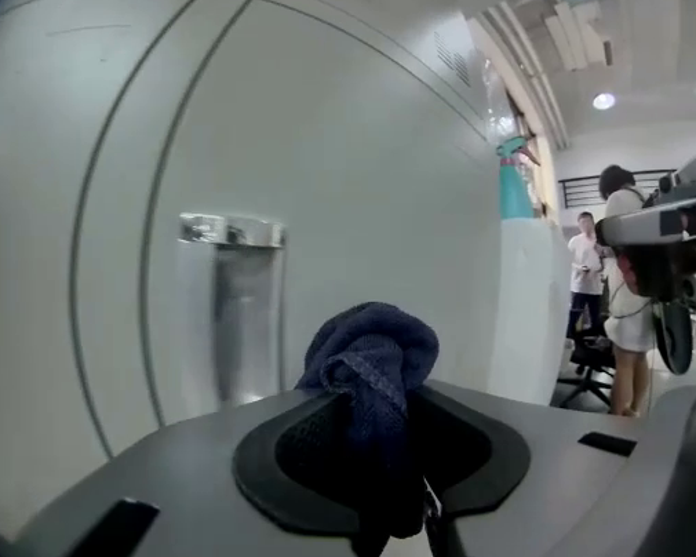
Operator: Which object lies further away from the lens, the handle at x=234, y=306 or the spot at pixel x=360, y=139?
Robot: spot at pixel x=360, y=139
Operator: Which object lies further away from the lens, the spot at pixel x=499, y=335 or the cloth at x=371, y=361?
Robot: spot at pixel x=499, y=335
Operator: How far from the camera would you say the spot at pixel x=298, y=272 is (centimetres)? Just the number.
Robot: 9.7
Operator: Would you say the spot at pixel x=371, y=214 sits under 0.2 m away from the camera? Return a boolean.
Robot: true
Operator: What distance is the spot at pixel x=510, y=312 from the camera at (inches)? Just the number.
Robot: 8.6
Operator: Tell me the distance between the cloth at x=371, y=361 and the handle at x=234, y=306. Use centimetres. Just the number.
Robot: 6.5
